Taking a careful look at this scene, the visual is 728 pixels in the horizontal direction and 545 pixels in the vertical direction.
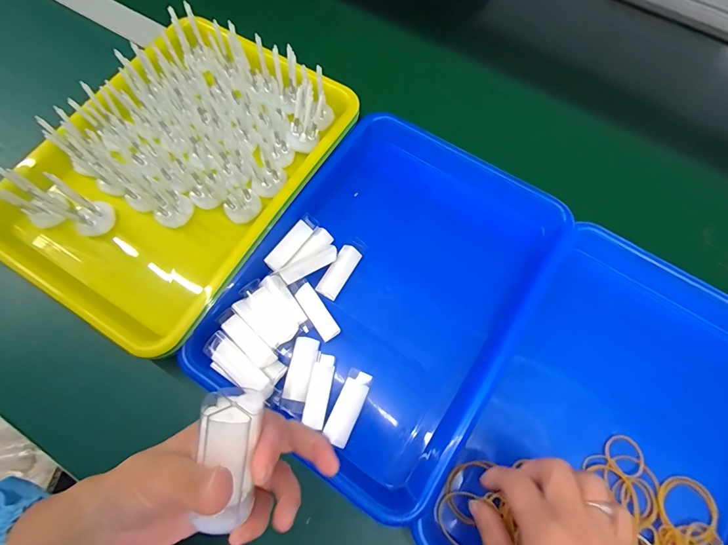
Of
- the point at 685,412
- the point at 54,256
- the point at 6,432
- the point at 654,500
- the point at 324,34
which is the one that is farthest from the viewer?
the point at 324,34

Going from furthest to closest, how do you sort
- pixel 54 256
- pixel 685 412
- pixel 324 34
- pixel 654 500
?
pixel 324 34 > pixel 54 256 > pixel 685 412 > pixel 654 500

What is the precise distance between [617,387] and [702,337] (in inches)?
3.55

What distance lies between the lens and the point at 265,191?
0.385m

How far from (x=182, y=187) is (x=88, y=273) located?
15.7cm

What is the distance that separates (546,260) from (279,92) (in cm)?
32.4

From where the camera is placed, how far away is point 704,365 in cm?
36.3

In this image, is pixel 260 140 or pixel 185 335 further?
pixel 260 140

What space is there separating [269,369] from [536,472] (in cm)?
22.5

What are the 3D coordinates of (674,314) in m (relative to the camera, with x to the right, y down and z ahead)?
(0.307, 0.042, 0.371)

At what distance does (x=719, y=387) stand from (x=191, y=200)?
0.542 metres

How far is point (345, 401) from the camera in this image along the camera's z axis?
328 millimetres

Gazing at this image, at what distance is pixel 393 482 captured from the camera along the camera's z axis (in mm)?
313

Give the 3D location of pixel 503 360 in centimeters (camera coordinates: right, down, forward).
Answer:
(12.9, 8.2, 34.8)

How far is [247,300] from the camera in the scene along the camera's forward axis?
1.239 ft

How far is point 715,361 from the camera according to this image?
0.360 meters

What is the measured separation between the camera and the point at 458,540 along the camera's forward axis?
11.62 inches

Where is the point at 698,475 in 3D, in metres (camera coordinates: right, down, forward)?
(0.304, 0.185, 0.342)

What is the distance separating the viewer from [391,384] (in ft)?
1.130

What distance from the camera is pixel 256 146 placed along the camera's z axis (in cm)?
40.5

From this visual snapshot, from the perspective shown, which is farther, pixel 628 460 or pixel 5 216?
pixel 5 216

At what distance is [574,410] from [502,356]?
0.132 m

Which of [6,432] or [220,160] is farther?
[6,432]
